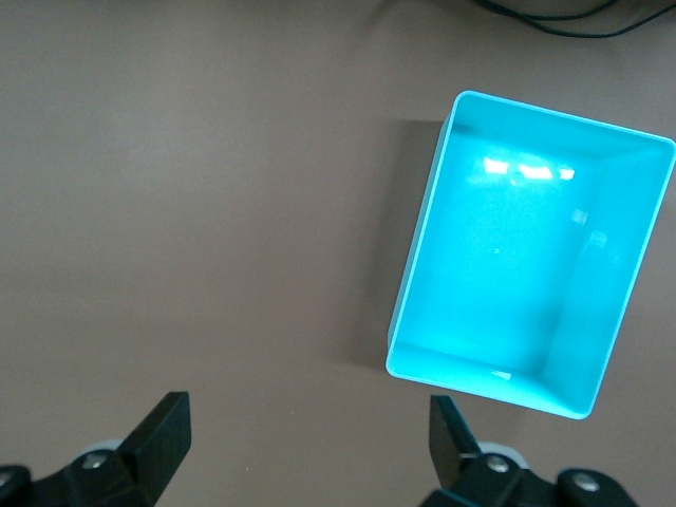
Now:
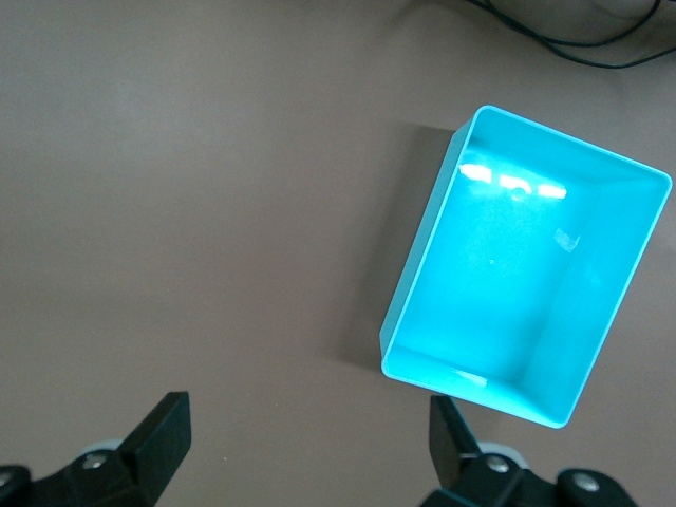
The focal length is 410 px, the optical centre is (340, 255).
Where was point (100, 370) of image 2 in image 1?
[121, 388]
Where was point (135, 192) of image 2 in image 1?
[138, 215]
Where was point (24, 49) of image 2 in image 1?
[29, 92]
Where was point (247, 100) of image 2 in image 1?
[235, 115]
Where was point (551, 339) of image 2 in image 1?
[569, 326]
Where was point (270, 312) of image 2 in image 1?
[277, 320]
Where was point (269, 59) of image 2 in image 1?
[252, 73]
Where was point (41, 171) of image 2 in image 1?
[52, 204]
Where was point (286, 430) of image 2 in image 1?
[304, 437]
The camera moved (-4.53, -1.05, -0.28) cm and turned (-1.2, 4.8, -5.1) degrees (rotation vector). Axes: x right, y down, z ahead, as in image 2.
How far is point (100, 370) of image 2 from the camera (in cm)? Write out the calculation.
Same point in image 1: (121, 388)
Lens distortion: small
Without the rotation = (121, 388) rotated by (1.2, -4.8, 5.1) degrees = (65, 363)
Parallax in x = 65 - 100 = -35 px
Pixels from centre = 65 - 340 = -275 px
Depth = (focal length * move right - pixels from centre * move ahead) / parallax = (410 * (-4.53) - (-275) * (-0.28)) / (-35) = (-1857.3 - 77) / (-35) = -1934.3 / (-35) = 55.3 cm
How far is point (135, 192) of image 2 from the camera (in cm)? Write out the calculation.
Same point in image 1: (138, 215)
Lens distortion: small
Without the rotation = (138, 215) rotated by (1.2, -4.8, 5.1) degrees = (98, 184)
Parallax in x = 98 - 135 = -37 px
Pixels from centre = 98 - 340 = -242 px
Depth = (focal length * move right - pixels from centre * move ahead) / parallax = (410 * (-4.53) - (-242) * (-0.28)) / (-37) = (-1857.3 - 67.76) / (-37) = -1925.06 / (-37) = 52.0 cm
